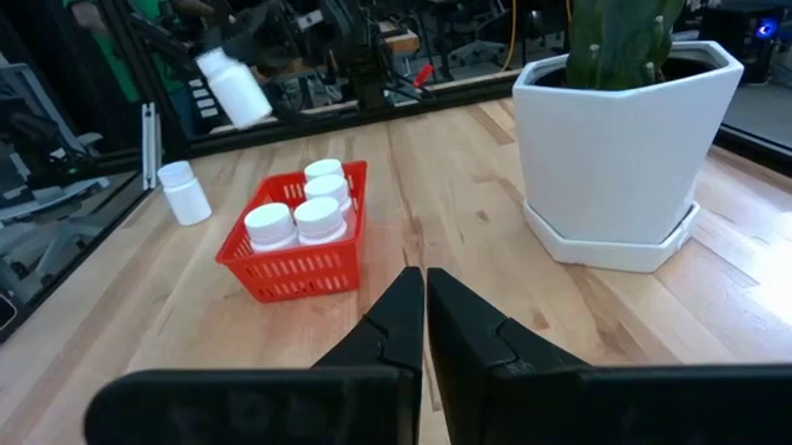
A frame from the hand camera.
1. To keep the bottle @ (186, 197) from colliding with the tall green cactus, which sideways direction in the image should it not be moved, left or right? Format: JSON
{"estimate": "right"}
2. Seen from the camera, does reaching the bottle @ (186, 197) from its left put the hand between the tall green cactus and the bottle @ (186, 197)? Format: JSON
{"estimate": "no"}
3. Suppose you stand behind the camera facing the same way. Which shoulder, left or right, is the white hexagonal pot @ (614, 144) farther from? Format: JSON
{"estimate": "left"}
4. If y counts upward from the bottom of the image, does min(y of the tall green cactus, y of the bottle @ (186, 197)) equal the y of the tall green cactus? Format: JSON
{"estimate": "no"}
